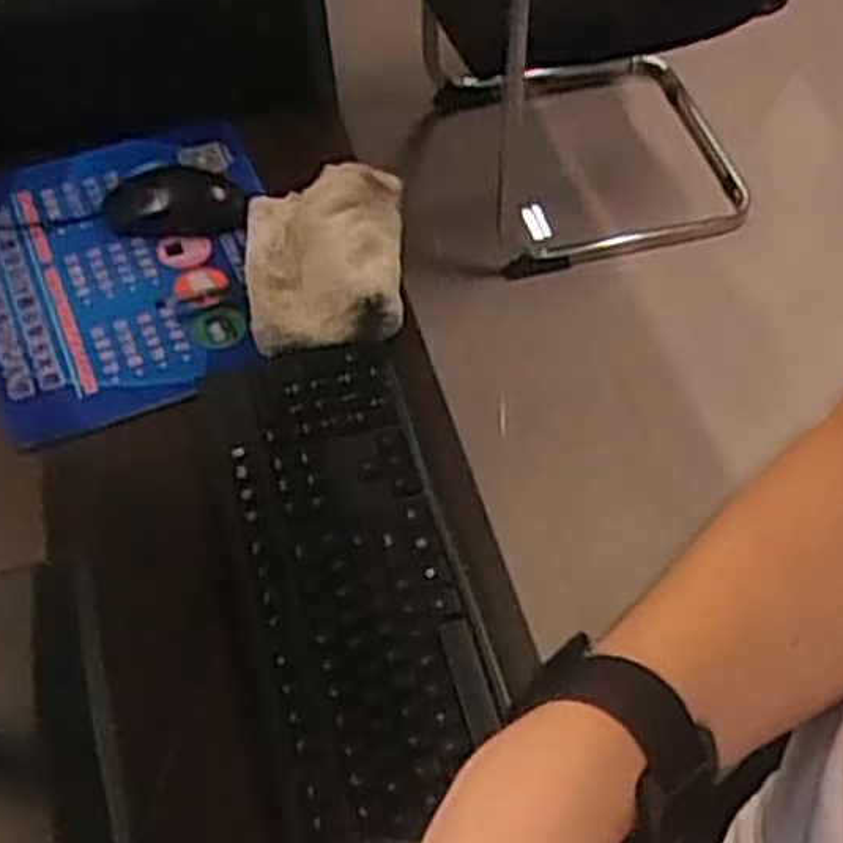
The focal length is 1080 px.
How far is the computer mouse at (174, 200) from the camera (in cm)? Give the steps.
Endpoints: (102, 203), (248, 198)
Real size ≈ 11.9 cm
Size in the image = sqrt((248 - 102)^2 + (203 - 198)^2) = 146 px
Depth = focal length * real size / size in the image = 1080 * 11.9 / 146 = 88.0 cm
